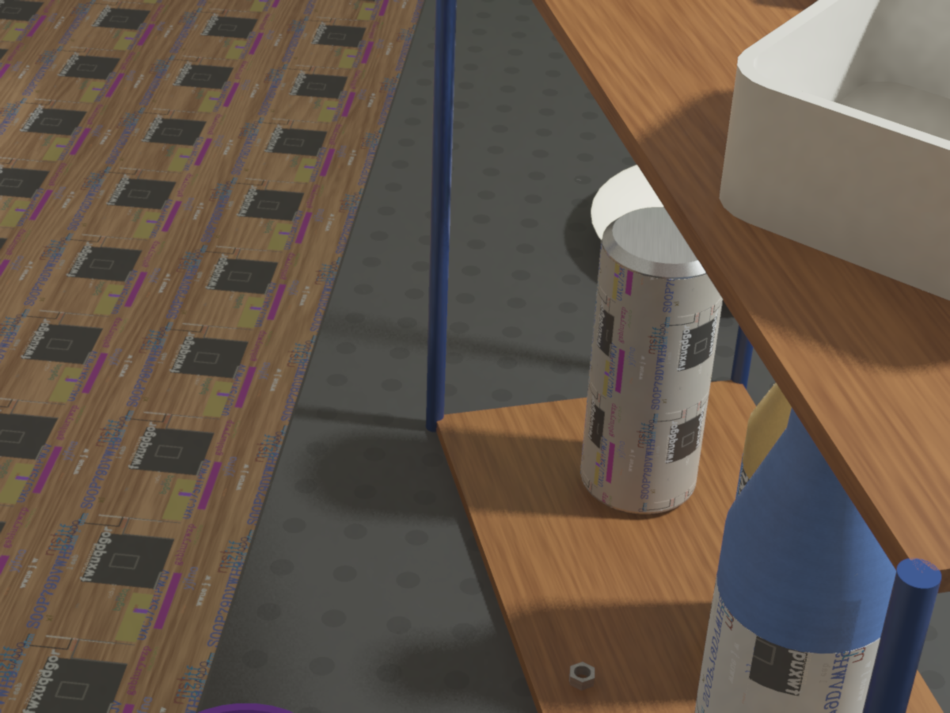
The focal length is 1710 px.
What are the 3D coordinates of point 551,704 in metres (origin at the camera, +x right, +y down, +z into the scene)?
(0.030, 0.137, 0.677)

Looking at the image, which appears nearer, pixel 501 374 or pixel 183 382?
pixel 501 374

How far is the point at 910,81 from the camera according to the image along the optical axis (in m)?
0.509

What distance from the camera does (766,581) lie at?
1.760 ft

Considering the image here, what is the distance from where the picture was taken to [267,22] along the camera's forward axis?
9.435ft

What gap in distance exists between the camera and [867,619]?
1.771ft

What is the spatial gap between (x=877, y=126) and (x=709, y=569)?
14.33 inches

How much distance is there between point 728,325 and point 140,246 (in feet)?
4.956

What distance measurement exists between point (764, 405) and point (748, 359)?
0.698ft

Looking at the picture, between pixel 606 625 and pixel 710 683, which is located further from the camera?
pixel 606 625

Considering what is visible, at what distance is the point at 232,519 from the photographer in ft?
6.095

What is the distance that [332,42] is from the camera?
2823mm

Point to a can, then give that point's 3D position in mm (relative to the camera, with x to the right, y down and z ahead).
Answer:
(647, 366), at (73, 4, 719)

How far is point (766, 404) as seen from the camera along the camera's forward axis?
635mm

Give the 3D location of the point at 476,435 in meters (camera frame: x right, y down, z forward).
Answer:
(0.001, 0.037, 0.814)

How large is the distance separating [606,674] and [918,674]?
0.128m

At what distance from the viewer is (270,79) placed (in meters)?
2.706

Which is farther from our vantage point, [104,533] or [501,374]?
[104,533]
